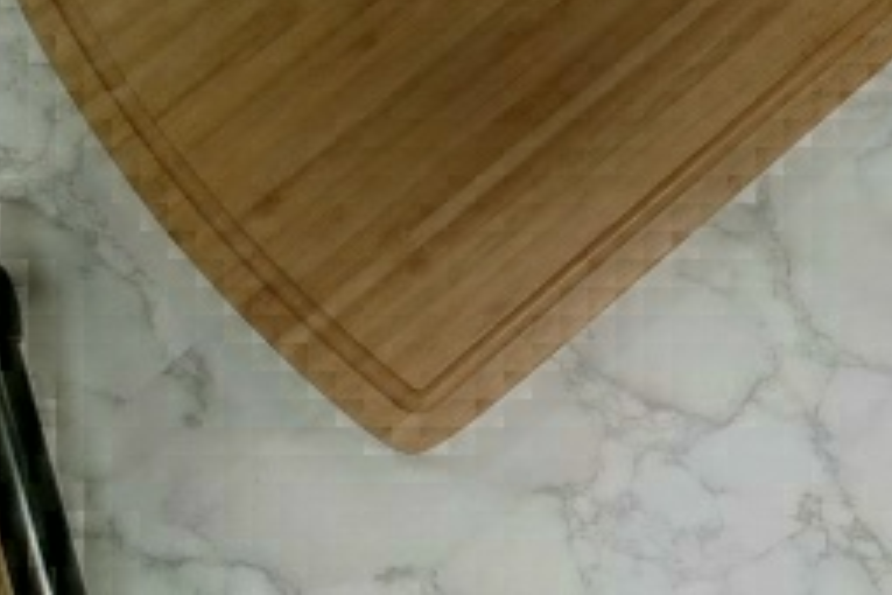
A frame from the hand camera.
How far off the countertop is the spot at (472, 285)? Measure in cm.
1.7
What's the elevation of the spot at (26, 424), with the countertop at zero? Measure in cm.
8.6
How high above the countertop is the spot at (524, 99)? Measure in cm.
1.5
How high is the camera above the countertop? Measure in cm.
46.9
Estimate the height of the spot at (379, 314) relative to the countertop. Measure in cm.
1.7
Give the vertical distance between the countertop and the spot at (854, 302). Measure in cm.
0.0
